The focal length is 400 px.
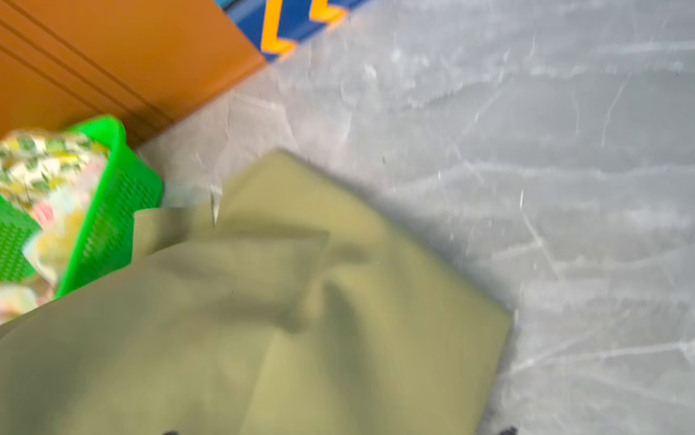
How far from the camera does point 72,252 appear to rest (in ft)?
1.384

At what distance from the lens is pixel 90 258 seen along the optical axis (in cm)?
44.7

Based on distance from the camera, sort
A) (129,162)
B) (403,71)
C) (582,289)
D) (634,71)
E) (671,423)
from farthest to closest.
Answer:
(129,162) → (403,71) → (634,71) → (582,289) → (671,423)

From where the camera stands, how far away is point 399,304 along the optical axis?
0.275 meters

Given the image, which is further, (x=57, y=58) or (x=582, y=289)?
(x=57, y=58)

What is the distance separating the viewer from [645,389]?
0.227 m

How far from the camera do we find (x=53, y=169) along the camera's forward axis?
19.58 inches

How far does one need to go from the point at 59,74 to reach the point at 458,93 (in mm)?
559

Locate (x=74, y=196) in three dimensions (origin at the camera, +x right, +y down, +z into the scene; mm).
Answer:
(-331, -23, 471)

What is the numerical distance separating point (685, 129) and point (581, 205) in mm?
76

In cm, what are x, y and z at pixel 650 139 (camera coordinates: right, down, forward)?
(20.4, -4.9, 27.5)

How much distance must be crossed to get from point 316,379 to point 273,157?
0.864 ft

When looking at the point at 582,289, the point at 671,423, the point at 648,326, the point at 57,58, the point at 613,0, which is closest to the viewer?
the point at 671,423

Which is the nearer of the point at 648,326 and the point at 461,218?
the point at 648,326

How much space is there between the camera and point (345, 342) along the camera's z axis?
0.261 metres

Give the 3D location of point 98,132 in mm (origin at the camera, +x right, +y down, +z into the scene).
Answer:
(-338, -107, 529)

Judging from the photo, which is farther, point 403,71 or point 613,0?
point 403,71

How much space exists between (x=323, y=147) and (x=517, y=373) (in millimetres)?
275

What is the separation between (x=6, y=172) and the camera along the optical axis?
0.483 m

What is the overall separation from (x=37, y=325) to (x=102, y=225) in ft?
0.755

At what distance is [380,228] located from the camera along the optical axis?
317mm

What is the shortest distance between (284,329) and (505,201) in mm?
189

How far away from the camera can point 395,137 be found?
387 mm
